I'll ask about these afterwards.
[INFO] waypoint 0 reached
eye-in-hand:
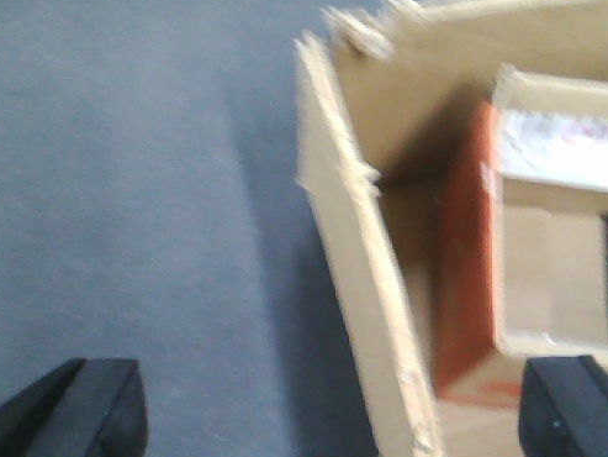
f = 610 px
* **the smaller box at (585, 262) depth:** 42.0 centimetres
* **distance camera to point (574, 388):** 9.1 centimetres
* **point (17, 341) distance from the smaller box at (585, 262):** 38.6 centimetres
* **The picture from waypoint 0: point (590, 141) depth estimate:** 33.3 centimetres
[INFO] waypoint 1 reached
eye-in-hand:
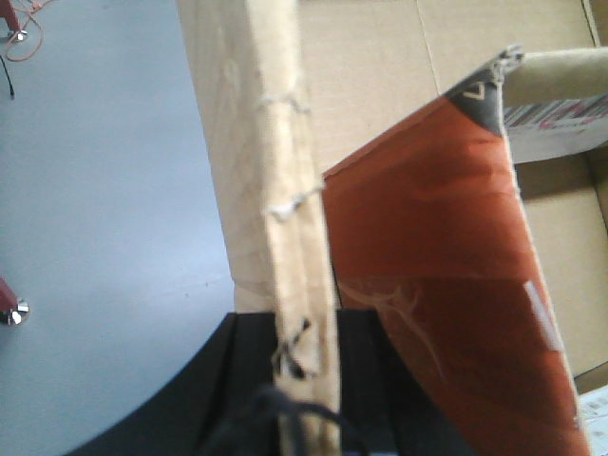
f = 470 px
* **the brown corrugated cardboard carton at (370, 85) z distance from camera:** 30.1 centimetres
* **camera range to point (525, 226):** 15.1 centimetres
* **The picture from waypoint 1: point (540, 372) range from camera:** 16.1 centimetres
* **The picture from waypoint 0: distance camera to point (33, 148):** 46.3 centimetres
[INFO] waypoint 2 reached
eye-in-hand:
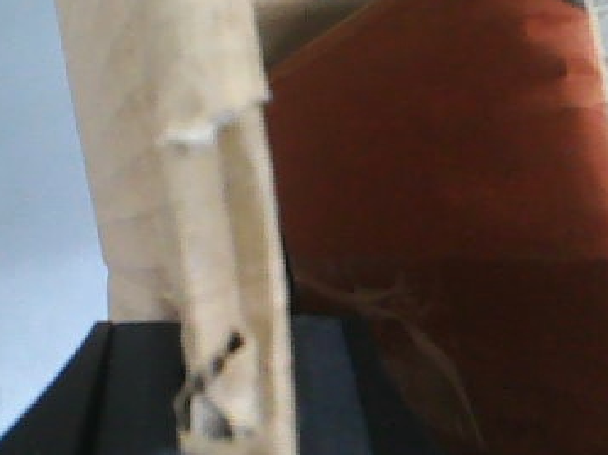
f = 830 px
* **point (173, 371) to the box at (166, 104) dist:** 2.9 centimetres
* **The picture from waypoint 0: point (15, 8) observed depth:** 51.2 centimetres
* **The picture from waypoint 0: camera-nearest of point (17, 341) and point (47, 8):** point (17, 341)
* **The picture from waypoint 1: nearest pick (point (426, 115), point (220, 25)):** point (220, 25)
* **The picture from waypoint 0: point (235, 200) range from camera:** 45.3 centimetres
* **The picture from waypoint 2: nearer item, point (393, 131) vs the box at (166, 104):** the box at (166, 104)
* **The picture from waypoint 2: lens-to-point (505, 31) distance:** 16.9 centimetres
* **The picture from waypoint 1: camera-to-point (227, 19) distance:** 11.5 centimetres
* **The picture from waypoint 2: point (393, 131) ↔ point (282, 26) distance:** 8.6 centimetres
